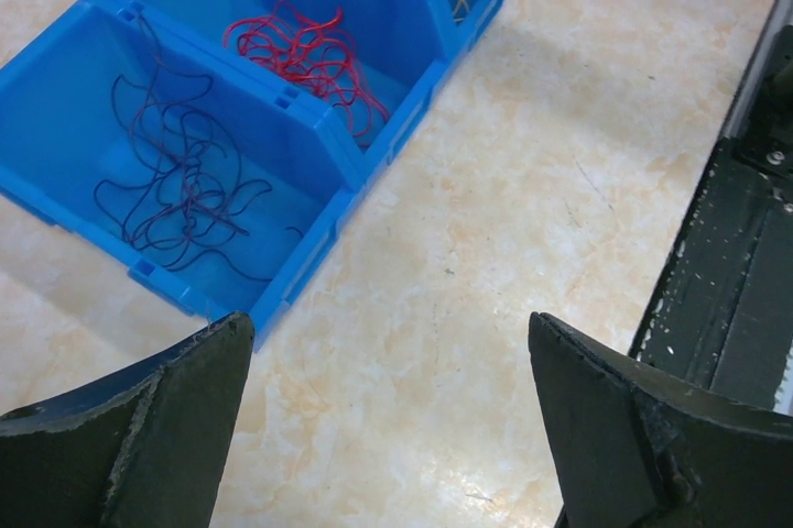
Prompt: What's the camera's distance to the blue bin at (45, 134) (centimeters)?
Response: 35.7cm

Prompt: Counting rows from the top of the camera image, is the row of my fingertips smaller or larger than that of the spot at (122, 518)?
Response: smaller

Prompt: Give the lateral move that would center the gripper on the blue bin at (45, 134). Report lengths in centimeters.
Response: left by 26.1cm

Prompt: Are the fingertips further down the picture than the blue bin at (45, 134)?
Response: yes

